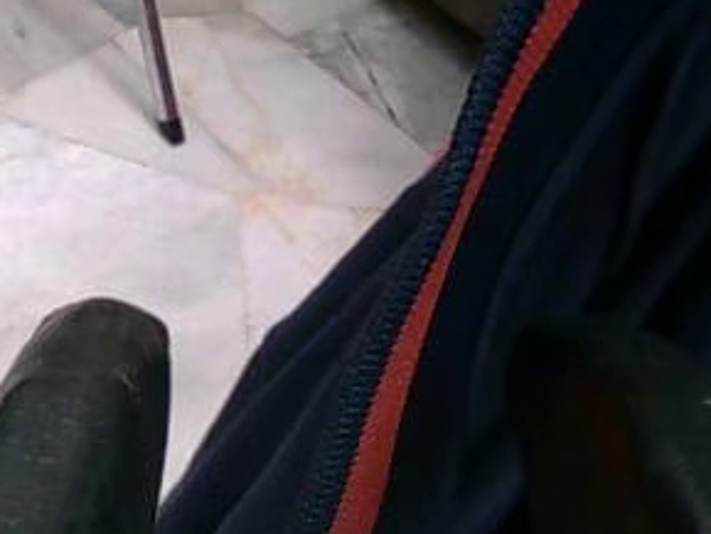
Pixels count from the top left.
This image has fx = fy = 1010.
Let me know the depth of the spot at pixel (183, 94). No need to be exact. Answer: 128 cm.
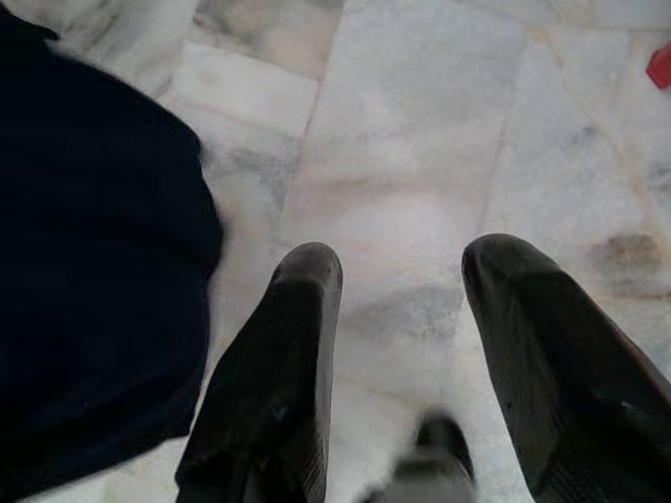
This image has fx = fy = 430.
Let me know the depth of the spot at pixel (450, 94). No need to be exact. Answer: 69 cm.
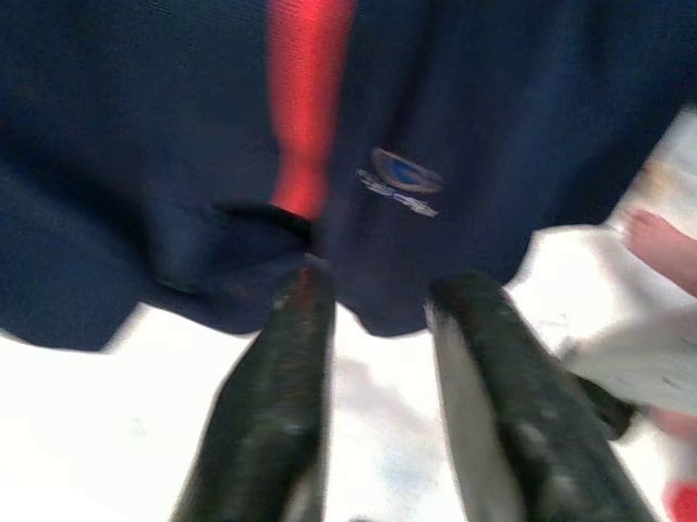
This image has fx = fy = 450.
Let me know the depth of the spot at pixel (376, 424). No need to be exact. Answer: 75 cm.
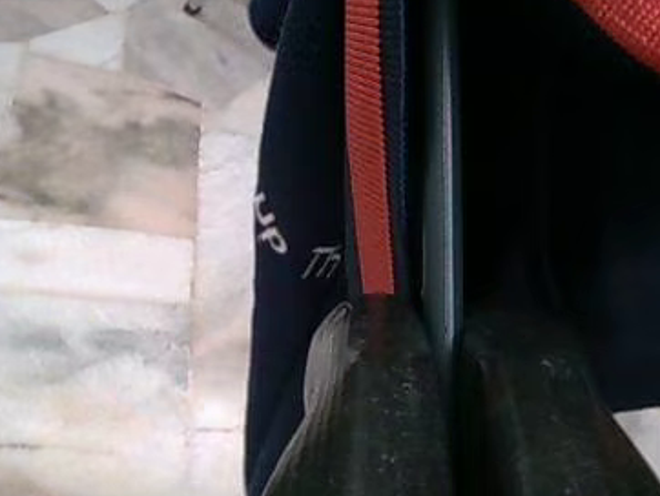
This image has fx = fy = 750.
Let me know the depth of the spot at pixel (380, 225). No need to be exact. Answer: 9 cm.
